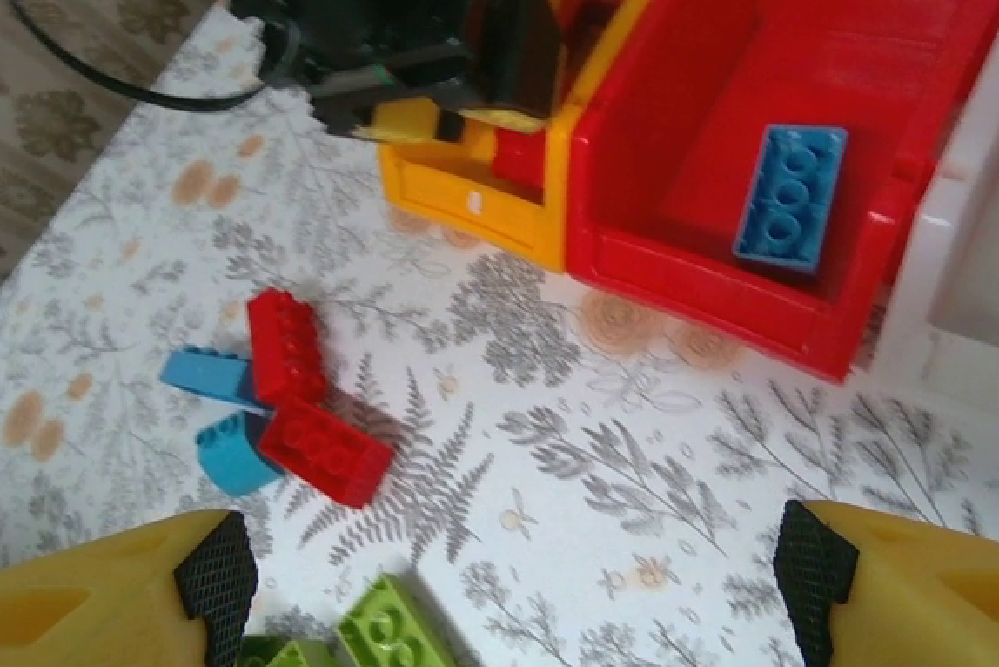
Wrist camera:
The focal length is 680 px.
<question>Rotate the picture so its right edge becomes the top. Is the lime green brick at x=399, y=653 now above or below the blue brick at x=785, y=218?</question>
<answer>below</answer>
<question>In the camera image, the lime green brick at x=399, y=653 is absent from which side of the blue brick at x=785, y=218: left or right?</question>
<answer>right</answer>
